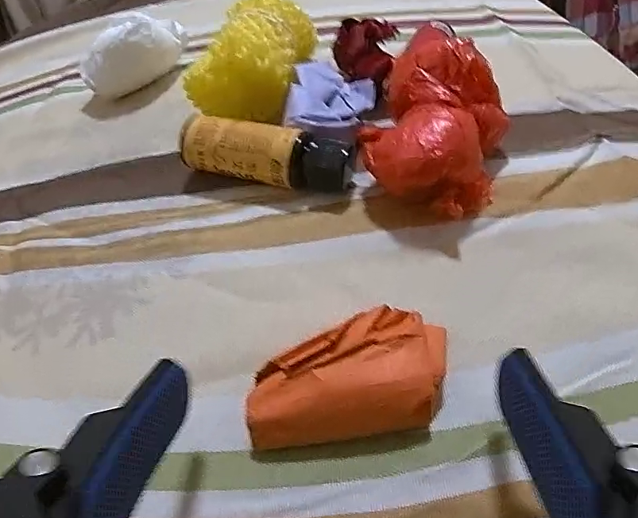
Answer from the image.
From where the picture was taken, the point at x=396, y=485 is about 4.5 inches away.
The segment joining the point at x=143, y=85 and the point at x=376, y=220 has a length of 6.8 inches.
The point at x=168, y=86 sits 10.3 inches from the camera.
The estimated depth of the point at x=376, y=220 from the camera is 6.9 inches.
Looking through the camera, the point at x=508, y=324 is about 5.6 inches away.
